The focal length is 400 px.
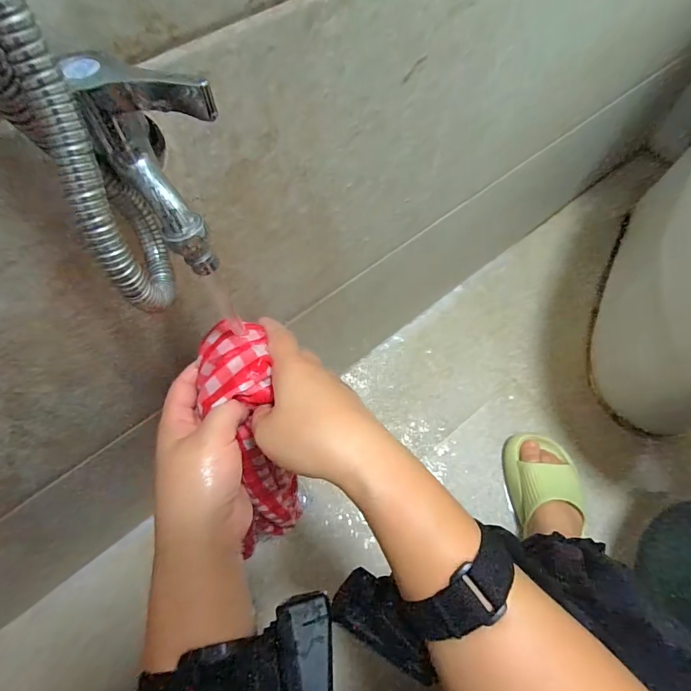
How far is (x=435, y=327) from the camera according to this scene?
786mm

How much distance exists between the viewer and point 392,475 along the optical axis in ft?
0.716

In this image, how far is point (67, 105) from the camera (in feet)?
0.460

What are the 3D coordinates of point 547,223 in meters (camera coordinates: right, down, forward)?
(0.440, -0.266, 0.873)

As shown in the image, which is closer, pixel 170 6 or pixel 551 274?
pixel 170 6

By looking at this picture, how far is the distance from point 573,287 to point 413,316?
0.333 meters

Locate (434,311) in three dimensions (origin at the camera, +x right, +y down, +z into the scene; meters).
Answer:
(0.178, -0.067, 0.795)

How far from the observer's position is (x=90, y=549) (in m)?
0.668

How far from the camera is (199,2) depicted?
18.4 centimetres

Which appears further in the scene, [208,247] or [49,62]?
[208,247]

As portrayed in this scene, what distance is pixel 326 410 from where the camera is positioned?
0.758 feet

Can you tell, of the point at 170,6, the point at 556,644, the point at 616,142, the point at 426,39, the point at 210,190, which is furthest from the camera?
the point at 616,142

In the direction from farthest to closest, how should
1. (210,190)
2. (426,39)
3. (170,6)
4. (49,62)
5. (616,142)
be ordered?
(616,142) > (426,39) > (210,190) > (170,6) > (49,62)

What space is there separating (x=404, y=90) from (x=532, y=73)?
206mm

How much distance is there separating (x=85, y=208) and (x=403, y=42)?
0.243 metres

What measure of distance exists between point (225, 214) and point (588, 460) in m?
0.689

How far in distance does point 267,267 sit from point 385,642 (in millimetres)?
291

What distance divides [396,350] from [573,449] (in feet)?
1.133

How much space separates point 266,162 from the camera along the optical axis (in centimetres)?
27.4

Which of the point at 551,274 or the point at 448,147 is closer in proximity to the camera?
the point at 448,147

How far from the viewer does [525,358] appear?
74.3cm

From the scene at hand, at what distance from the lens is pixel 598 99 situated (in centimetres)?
57.8

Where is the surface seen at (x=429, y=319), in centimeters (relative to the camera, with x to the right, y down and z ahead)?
(16.7, -5.0, 79.1)
